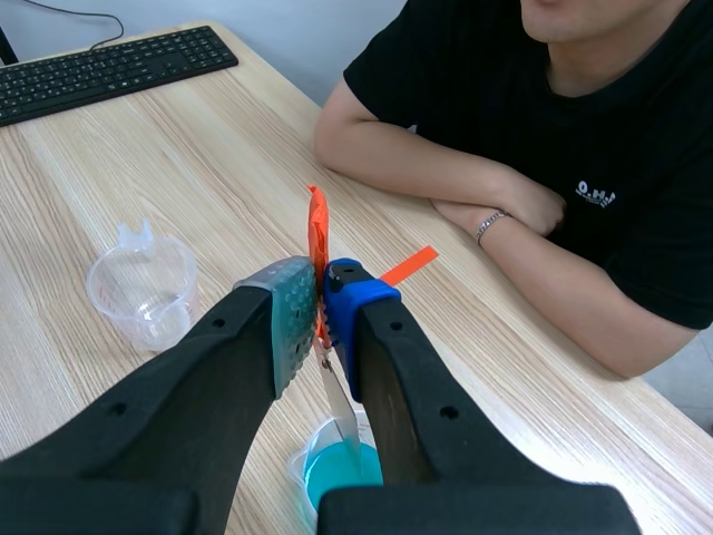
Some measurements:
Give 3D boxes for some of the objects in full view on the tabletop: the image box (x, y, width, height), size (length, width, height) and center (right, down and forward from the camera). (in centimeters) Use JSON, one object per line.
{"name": "clear plastic cup", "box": [86, 220, 113, 131], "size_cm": [11.5, 9.9, 8.8], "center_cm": [-20.9, 1.9, 44.3]}

